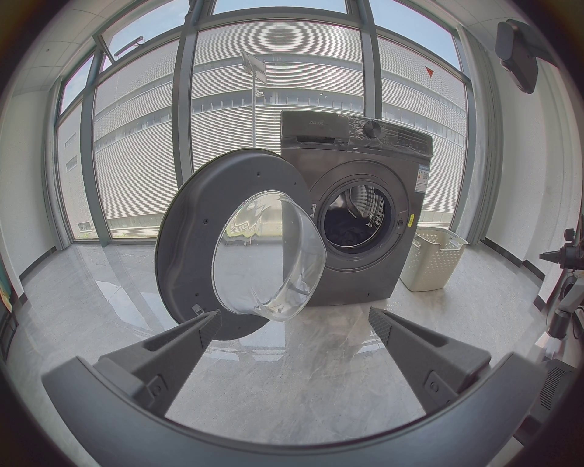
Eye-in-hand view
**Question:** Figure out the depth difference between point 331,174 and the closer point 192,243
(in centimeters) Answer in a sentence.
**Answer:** Depth difference is 29.3 cm.

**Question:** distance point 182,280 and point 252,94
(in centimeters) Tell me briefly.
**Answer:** roughly 133.5 cm

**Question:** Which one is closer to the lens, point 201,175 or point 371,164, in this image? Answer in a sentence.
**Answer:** Point 201,175 is the nearer one.

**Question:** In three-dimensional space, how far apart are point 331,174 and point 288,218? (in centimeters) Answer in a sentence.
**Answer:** I'd say 24.5 cm.

